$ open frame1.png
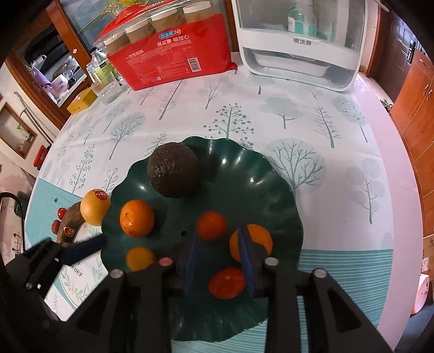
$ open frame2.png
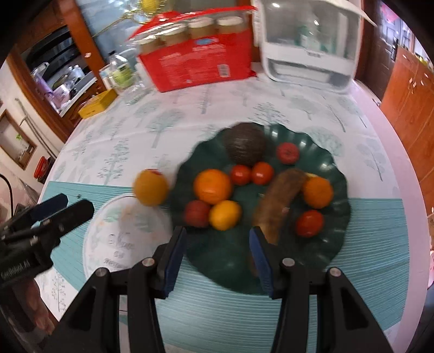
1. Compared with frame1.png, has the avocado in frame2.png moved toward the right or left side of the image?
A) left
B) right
B
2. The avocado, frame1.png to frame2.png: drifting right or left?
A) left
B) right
B
